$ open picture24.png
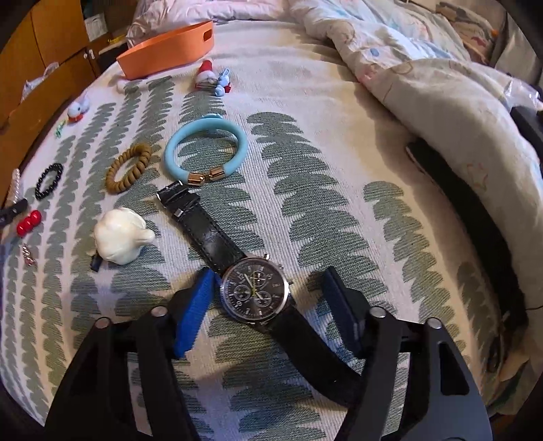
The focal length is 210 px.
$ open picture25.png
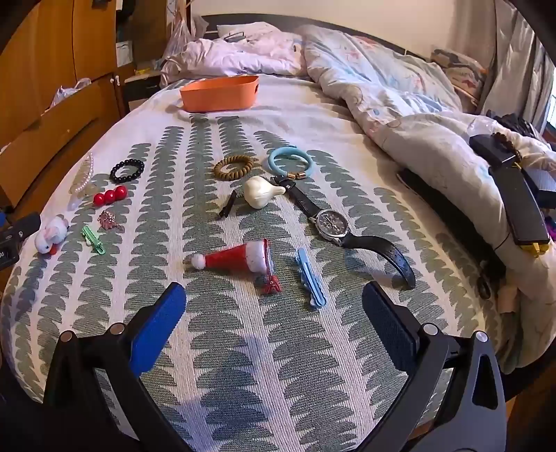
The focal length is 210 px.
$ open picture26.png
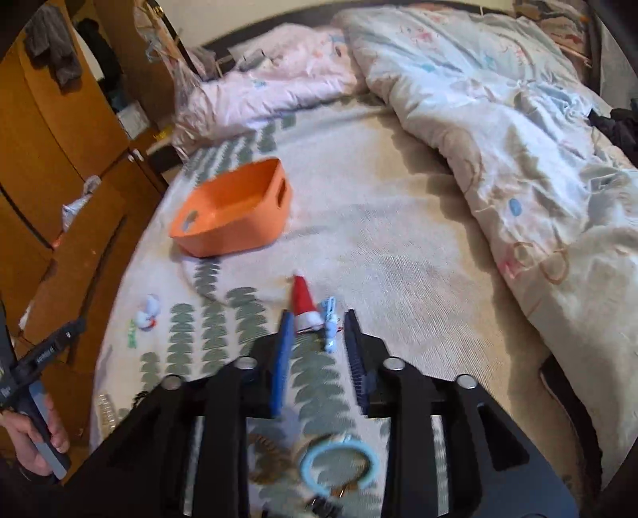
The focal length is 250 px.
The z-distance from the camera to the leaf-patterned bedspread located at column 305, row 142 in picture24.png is 16.8 centimeters.
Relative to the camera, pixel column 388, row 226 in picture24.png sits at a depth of 13.4 centimeters.
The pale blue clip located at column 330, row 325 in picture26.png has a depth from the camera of 23.2 centimeters.
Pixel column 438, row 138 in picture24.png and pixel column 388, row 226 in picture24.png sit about 12.8 centimeters from each other.
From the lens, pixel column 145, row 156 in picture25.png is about 32.6 centimeters away.
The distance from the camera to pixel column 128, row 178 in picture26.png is 110.8 centimeters.
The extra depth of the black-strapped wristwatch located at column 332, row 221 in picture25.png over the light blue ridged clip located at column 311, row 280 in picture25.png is 5.0 centimeters.
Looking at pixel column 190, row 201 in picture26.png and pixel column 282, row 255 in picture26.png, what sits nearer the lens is pixel column 282, row 255 in picture26.png.
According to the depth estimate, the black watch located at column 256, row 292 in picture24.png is 10.9 centimeters from the camera.
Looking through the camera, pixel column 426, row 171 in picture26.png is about 35.0 centimeters away.
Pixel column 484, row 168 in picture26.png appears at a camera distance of 23.8 centimeters.
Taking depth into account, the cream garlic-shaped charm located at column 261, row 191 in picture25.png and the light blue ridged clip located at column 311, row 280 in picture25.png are 9.7 centimeters apart.
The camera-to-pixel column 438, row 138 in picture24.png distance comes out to 15.4 centimeters.
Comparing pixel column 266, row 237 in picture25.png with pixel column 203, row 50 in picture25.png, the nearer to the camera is pixel column 266, row 237 in picture25.png.
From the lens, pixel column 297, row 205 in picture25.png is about 24.1 centimeters away.
